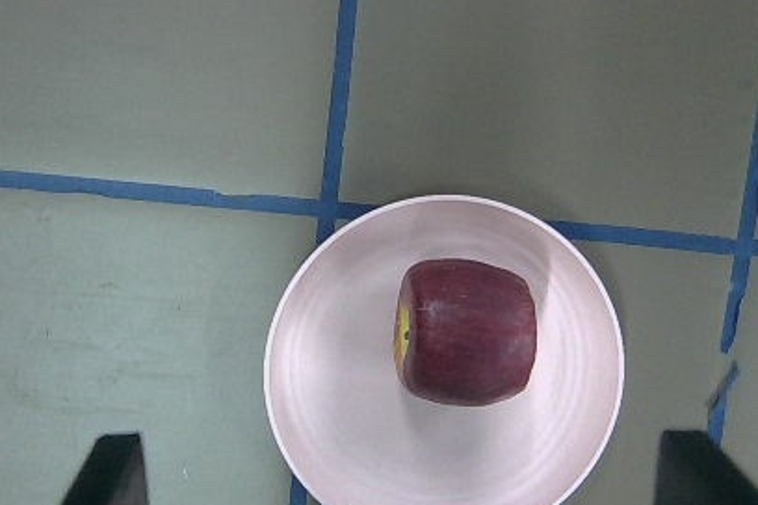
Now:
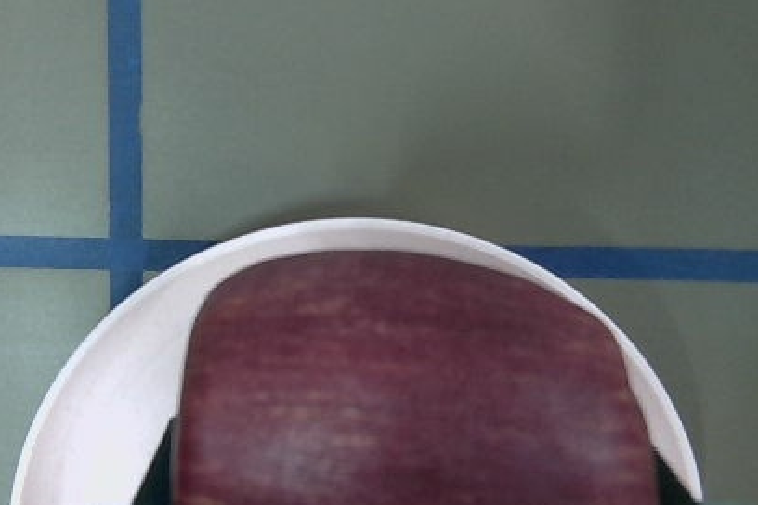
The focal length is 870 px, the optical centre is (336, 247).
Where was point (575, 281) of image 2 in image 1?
[570, 240]
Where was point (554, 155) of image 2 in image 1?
[568, 171]
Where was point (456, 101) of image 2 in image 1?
[520, 136]
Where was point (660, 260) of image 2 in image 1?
[616, 235]
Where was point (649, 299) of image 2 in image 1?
[608, 255]
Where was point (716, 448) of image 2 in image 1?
[633, 341]
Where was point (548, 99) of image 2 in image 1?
[569, 141]
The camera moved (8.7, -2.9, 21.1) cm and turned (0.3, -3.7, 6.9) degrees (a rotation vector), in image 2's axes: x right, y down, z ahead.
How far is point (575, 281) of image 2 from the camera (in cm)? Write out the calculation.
Match in image 1: (570, 240)
Lens distortion: small
Without the rotation = (570, 240) rotated by (-0.3, 3.7, -6.9) degrees = (629, 212)
Parallax in y = 212 - 281 = -69 px
Pixels from centre = 212 - 247 = -35 px
Depth = (focal length × move down - pixels from centre × move ahead) / parallax = (870 × (-2.9) - (-35) × 21.1) / (-69) = (-2523 - (-738.5)) / (-69) = -1784.5 / (-69) = 25.9 cm
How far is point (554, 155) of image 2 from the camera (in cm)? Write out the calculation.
Match in image 1: (568, 171)
Lens distortion: small
Without the rotation = (568, 171) rotated by (-0.3, 3.7, -6.9) degrees = (618, 143)
Parallax in x = 618 - 554 = 64 px
Pixels from centre = 618 - 336 = 282 px
Depth = (focal length × move right - pixels from centre × move ahead) / parallax = (870 × 8.7 - 282 × 21.1) / 64 = (7569 - 5950.2) / 64 = 1618.8 / 64 = 25.3 cm
